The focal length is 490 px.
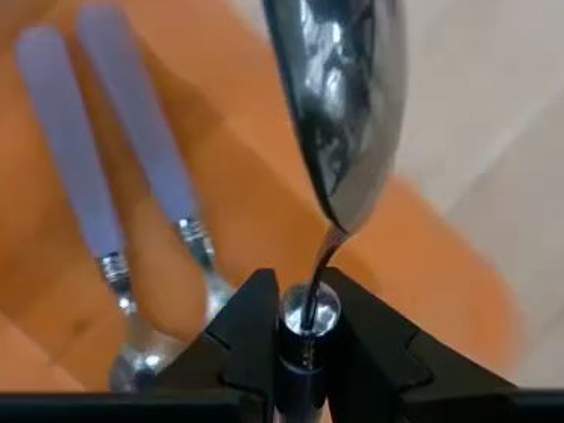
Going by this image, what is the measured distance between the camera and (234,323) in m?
0.08

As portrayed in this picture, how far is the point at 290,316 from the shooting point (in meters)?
0.08

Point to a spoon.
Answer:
(328, 67)

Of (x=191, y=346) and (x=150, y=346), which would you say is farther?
(x=150, y=346)

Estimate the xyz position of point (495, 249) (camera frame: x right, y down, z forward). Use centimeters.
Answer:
(8.8, 1.6, 20.7)

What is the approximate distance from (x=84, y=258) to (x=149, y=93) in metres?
0.07

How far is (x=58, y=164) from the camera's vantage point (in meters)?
0.17

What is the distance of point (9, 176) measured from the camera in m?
0.17

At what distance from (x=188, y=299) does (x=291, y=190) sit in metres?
0.06

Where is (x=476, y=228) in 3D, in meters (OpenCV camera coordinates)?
(0.080, 0.007, 0.206)

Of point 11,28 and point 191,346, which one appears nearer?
point 191,346

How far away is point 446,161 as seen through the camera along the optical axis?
20.4 cm

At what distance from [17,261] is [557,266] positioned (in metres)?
0.22

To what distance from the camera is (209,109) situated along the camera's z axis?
0.19 meters

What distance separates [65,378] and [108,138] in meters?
0.09

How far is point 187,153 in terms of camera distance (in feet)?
0.61

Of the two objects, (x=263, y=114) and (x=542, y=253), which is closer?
(x=263, y=114)

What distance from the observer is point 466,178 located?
206mm
